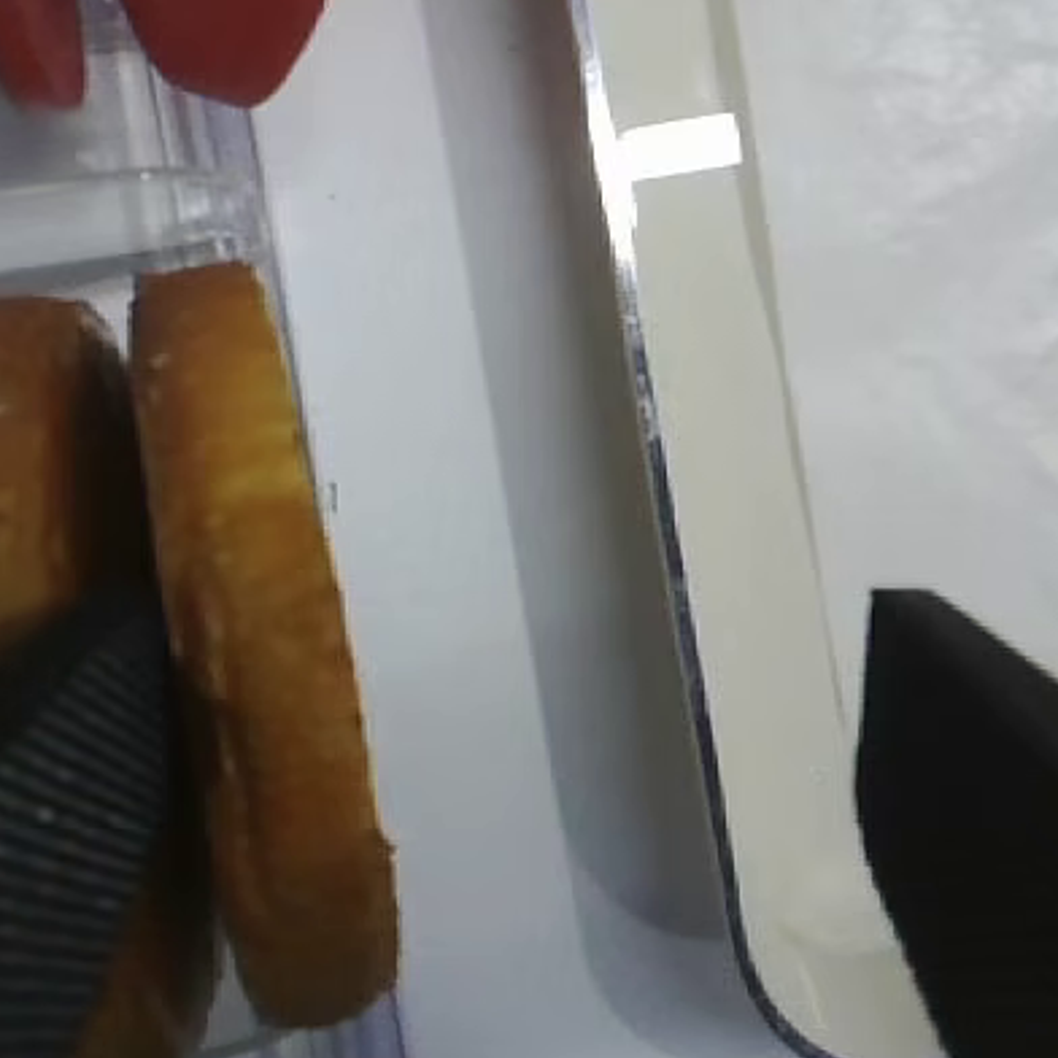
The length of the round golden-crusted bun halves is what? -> 8.2 cm
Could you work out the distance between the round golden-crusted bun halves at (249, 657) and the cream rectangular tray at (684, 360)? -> 12.8 cm
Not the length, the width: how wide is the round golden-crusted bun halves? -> 1.6 cm
